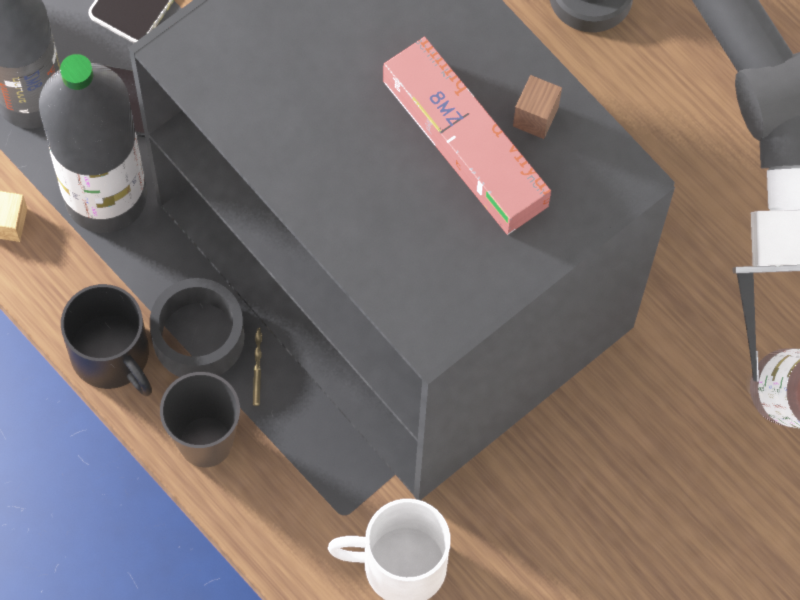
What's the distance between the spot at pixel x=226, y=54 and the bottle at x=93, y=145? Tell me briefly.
~0.2 metres
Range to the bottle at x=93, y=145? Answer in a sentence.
The depth is 2.5 metres.
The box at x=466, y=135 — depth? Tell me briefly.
Around 2.3 metres.
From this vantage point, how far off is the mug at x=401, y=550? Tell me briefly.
Approximately 2.6 metres.
